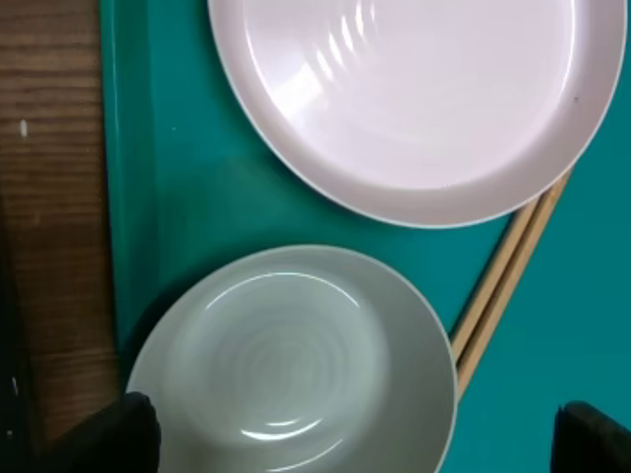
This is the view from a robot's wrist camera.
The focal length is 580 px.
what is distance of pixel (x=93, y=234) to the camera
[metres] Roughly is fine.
Around 0.23 m.
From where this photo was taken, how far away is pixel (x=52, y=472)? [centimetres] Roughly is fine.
Around 7 cm.
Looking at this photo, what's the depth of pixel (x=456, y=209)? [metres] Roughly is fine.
Around 0.25 m.
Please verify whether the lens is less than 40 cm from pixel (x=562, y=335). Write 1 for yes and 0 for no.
1
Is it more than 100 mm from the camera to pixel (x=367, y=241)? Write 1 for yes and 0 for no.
1
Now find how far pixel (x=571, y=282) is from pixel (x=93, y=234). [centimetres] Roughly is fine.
Around 22 cm.
